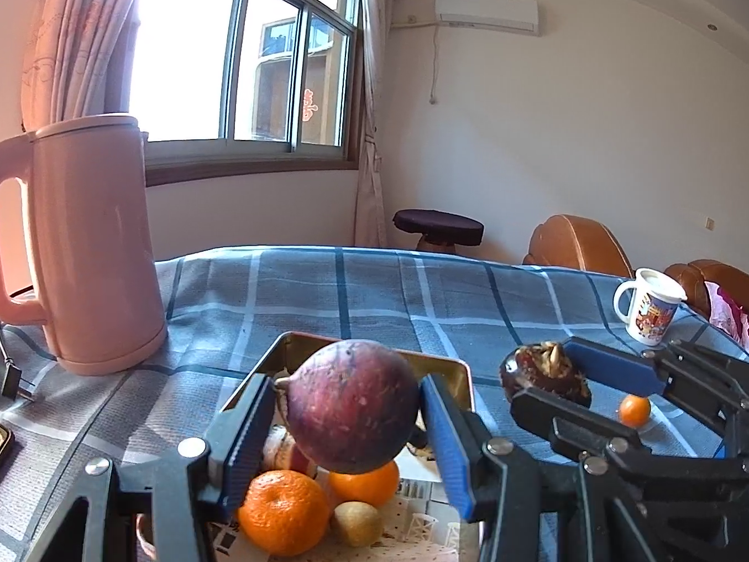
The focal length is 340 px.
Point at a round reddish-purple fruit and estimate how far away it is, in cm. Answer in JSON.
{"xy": [348, 406], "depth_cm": 10.1}
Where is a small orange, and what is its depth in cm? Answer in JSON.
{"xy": [283, 514], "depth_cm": 13.1}
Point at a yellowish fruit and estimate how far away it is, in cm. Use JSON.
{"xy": [357, 524], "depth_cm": 14.1}
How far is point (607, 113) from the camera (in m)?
1.641
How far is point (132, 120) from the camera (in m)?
0.226
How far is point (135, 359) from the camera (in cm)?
27.0
